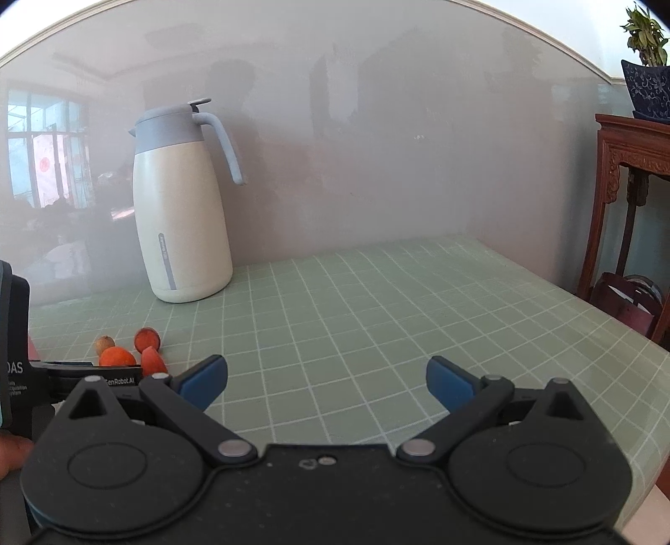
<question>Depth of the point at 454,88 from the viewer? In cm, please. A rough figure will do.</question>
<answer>49 cm</answer>
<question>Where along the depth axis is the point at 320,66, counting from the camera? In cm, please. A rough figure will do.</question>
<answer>43 cm</answer>
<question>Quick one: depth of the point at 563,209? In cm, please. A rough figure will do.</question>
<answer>68 cm</answer>
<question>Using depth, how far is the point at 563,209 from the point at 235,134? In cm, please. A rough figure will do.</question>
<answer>85 cm</answer>
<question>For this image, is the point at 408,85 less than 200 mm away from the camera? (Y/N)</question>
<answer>N</answer>
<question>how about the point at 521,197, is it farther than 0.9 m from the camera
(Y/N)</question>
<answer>N</answer>
